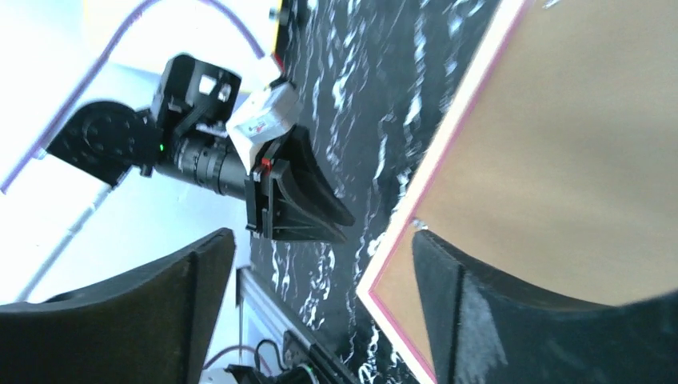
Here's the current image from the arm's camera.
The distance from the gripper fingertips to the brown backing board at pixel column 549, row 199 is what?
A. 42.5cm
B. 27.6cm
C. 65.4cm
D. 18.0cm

D. 18.0cm

